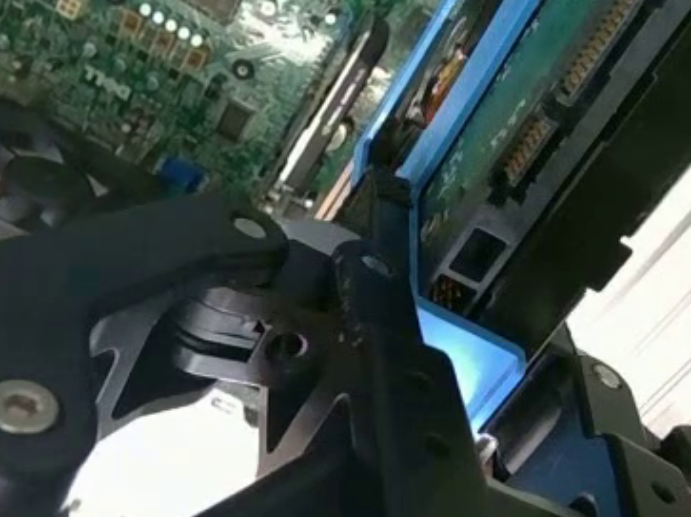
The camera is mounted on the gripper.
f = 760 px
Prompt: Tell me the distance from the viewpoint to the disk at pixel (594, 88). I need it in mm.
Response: 114 millimeters

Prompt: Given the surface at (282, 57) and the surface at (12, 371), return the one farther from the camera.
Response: The surface at (282, 57)

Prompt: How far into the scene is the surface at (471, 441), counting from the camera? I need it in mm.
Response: 83 millimeters

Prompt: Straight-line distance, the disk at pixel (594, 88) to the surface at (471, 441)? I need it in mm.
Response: 61 millimeters

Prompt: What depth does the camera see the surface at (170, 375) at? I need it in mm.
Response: 104 millimeters

